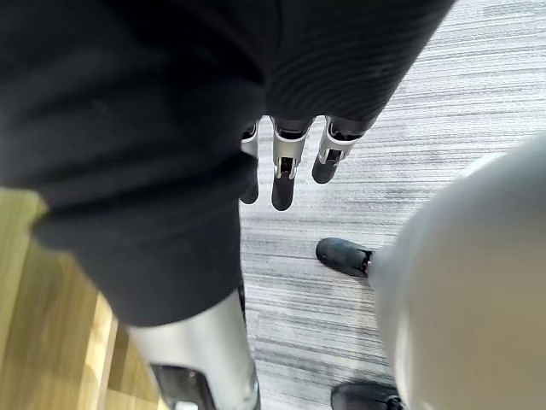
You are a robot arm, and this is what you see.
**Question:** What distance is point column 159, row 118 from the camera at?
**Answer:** I'd say 4.5 cm.

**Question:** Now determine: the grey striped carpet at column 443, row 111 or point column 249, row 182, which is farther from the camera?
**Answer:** It's the grey striped carpet at column 443, row 111.

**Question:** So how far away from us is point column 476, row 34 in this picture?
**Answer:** It's roughly 57.0 cm from the lens.

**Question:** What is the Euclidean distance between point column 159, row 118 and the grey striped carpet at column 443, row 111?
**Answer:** It's about 68.3 cm.

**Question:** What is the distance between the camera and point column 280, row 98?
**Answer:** Depth: 7.9 cm.

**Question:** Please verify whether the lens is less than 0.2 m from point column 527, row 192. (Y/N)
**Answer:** Y

